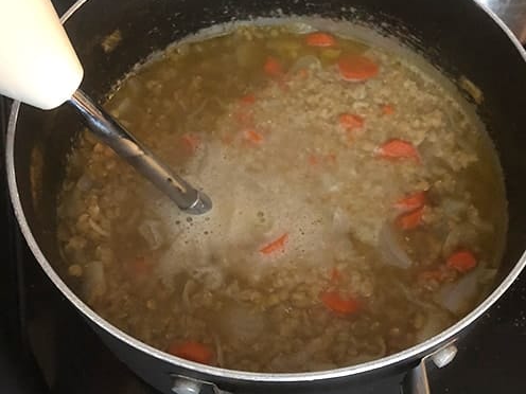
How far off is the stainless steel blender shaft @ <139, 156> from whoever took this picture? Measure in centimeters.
The depth is 58.9 centimeters.
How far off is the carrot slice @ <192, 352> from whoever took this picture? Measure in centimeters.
The depth is 60.5 centimeters.
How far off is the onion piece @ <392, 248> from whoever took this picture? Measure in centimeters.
The depth is 63.8 centimeters.
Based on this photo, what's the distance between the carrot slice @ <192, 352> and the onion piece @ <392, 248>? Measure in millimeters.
~107 millimeters
